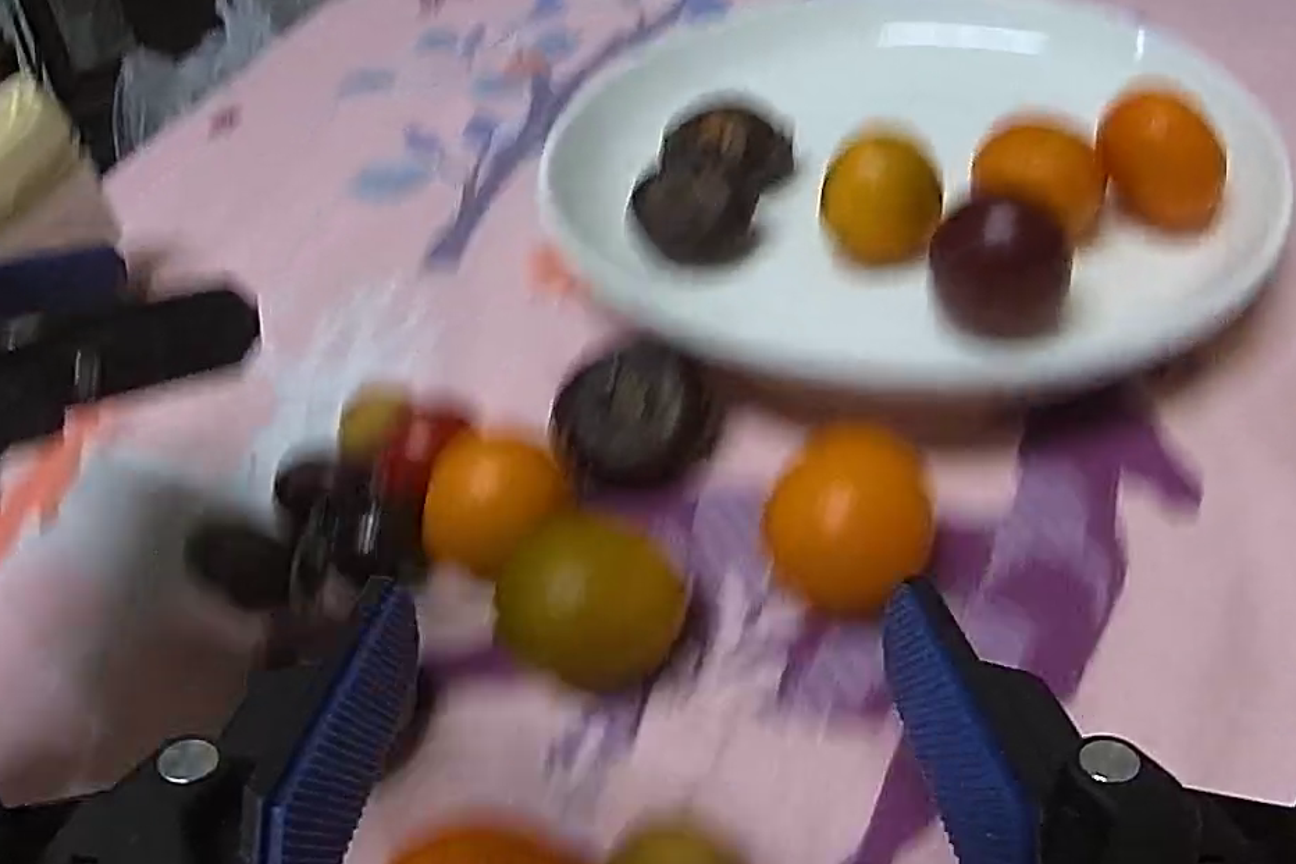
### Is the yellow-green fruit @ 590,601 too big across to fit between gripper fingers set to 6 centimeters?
no

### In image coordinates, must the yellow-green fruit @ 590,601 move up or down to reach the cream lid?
up

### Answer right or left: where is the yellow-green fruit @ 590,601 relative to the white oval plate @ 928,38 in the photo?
left

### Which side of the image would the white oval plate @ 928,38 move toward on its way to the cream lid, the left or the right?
left

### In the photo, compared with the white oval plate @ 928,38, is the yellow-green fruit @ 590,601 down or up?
down

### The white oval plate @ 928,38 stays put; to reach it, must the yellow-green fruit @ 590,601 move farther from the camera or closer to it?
farther

